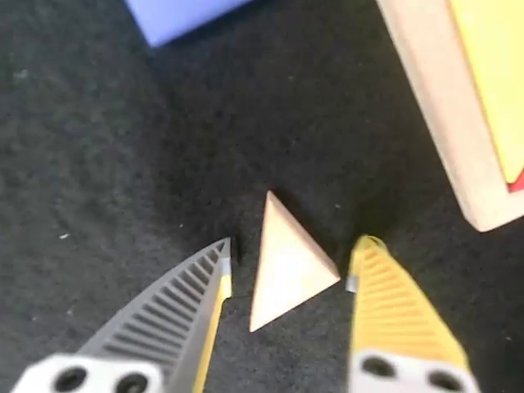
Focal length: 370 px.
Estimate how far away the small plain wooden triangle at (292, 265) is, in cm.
11.1
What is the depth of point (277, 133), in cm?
9.8
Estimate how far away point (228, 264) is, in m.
0.106
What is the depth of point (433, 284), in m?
0.125
